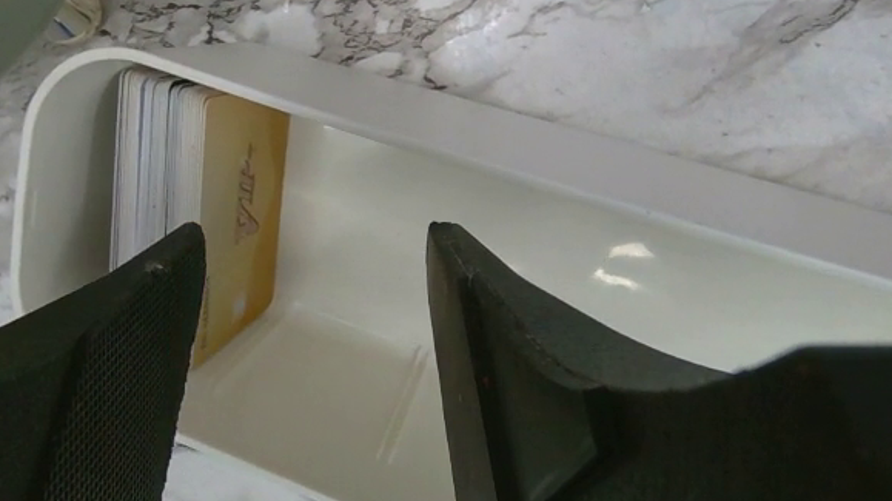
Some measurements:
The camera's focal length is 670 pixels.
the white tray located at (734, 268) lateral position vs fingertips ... right 12.6 cm
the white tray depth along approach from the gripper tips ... 2.1 cm
